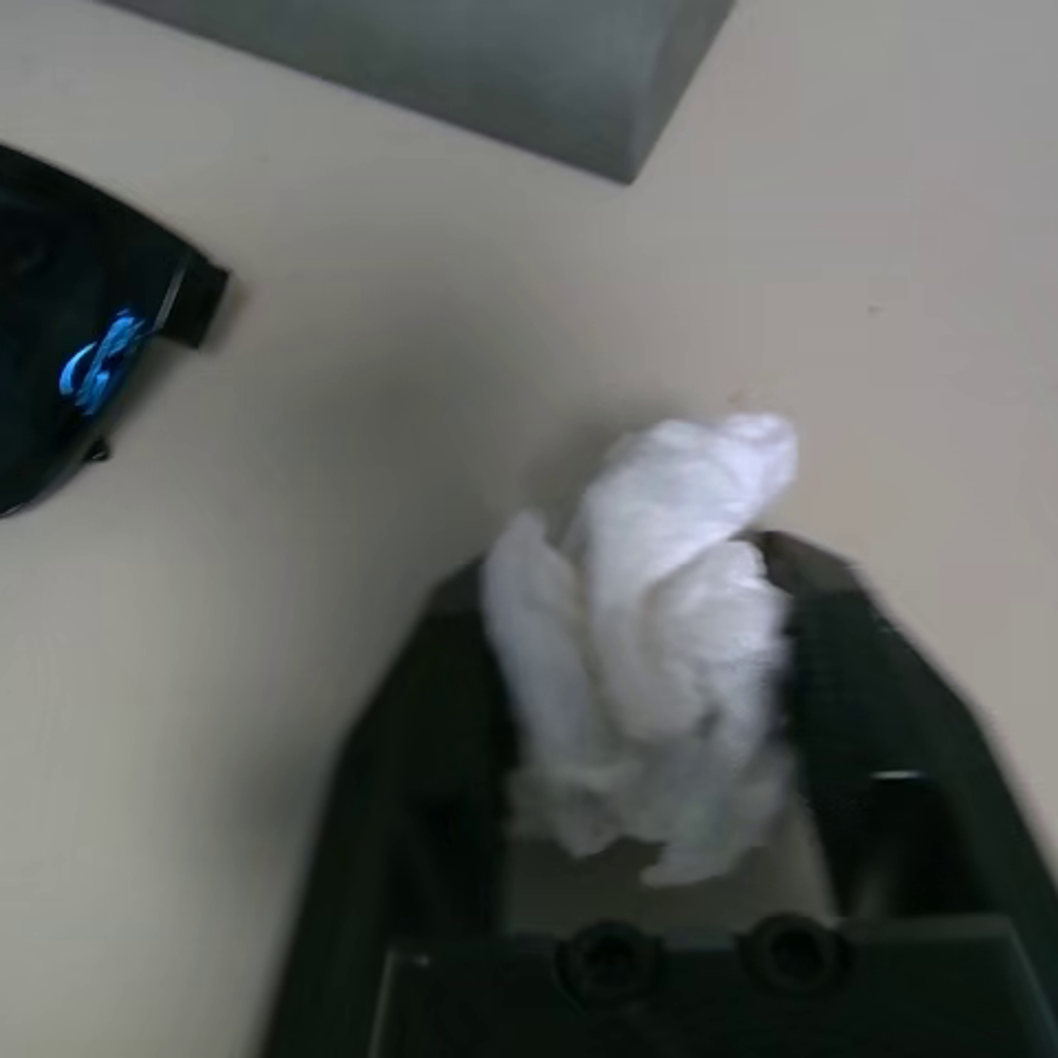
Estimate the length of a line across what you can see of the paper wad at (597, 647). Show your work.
Actual span ≈ 3.2 cm
Opposite edges: (492, 647), (787, 649)
Span in the image = √((787 − 492)² + (649 − 647)²) = 295 px
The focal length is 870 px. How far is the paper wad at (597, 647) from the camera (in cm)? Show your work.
Distance = focal length × actual span ÷ span in the image = 870 × 3.2 ÷ 295 = 9.4 cm
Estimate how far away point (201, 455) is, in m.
0.131
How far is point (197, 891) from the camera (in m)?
0.107
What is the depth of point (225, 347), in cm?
13.9
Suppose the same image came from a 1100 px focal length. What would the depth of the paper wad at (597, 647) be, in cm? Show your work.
Distance = focal length × actual span ÷ span in the image = 1100 × 3.2 ÷ 295 = 11.9 cm
